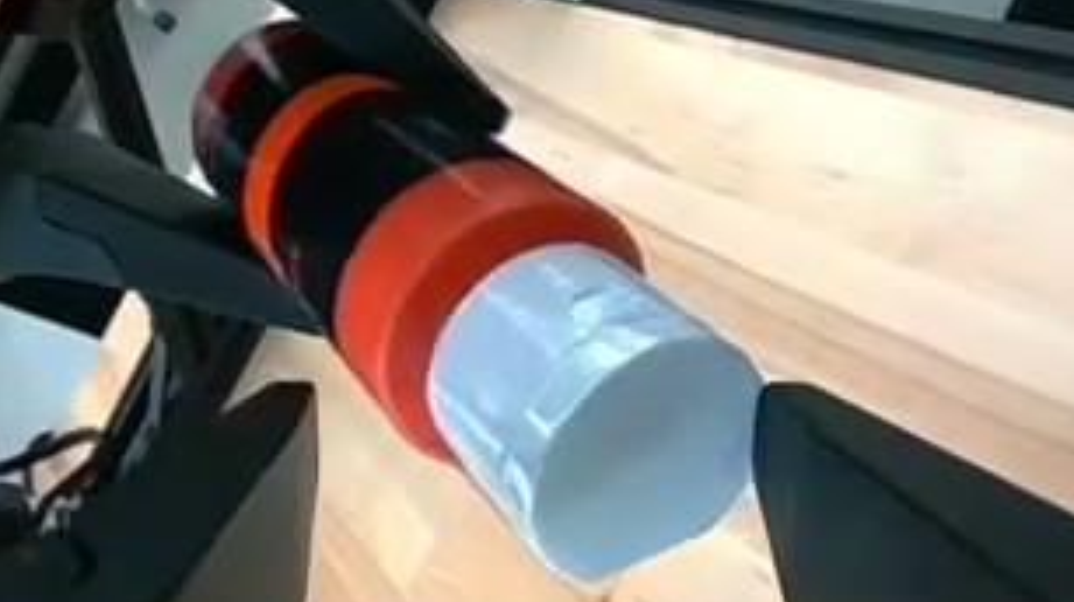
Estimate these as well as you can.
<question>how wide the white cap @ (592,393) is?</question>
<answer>3.1 cm</answer>
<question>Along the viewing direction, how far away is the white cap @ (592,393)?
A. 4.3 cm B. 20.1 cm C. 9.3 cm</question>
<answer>C. 9.3 cm</answer>
